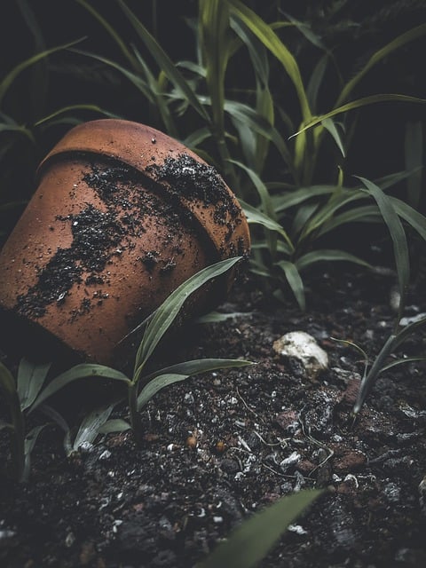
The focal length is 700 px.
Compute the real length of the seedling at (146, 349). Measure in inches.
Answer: 4.8 in
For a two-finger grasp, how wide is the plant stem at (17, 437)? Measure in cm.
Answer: 0.6 cm
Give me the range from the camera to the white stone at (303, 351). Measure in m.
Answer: 0.390 m
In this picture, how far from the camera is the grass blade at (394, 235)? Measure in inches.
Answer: 13.9 in
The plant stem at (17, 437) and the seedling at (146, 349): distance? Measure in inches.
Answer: 2.8 in
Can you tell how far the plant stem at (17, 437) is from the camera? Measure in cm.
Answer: 30.9 cm
